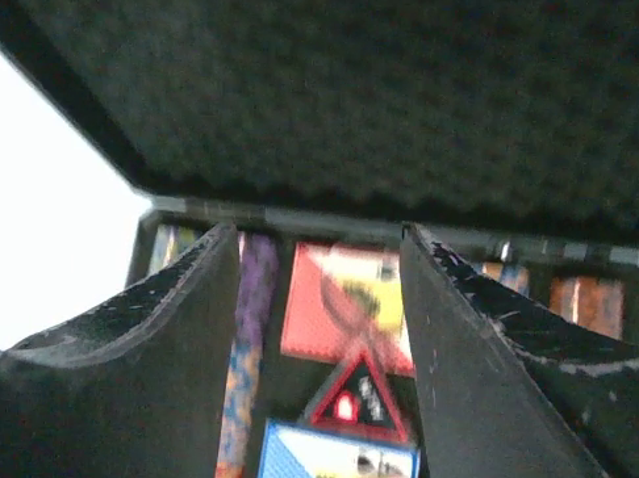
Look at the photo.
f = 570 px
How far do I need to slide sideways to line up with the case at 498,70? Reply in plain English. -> The TCP must translate sideways to align with the case at 498,70, by 7.6 cm to the right.
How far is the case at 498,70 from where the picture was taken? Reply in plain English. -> Looking through the camera, the case at 498,70 is about 23.9 cm away.
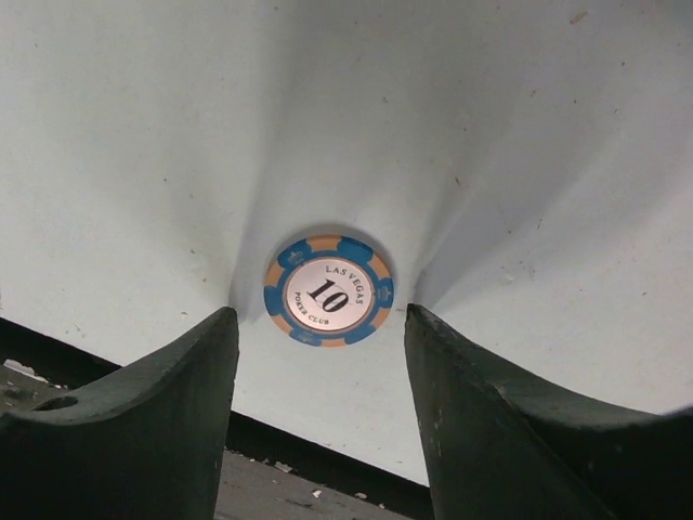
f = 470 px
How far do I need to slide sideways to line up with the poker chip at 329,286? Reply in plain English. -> The TCP must translate sideways to align with the poker chip at 329,286, by 0.3 cm to the right.
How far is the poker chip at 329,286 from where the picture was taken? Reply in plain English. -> Looking through the camera, the poker chip at 329,286 is about 14.4 cm away.
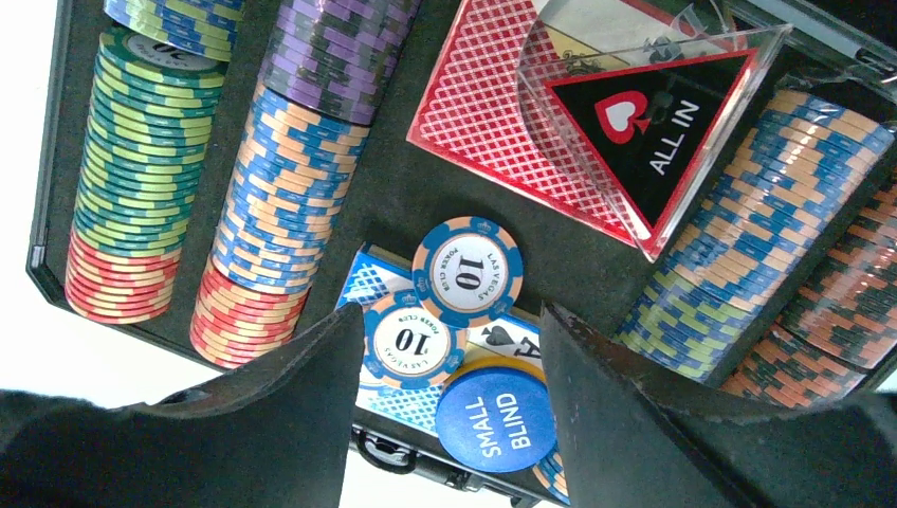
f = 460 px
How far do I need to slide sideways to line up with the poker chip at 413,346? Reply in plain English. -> The TCP must translate sideways to align with the poker chip at 413,346, by 1.4 cm to the left.
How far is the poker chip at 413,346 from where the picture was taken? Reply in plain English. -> Looking through the camera, the poker chip at 413,346 is about 16.8 cm away.
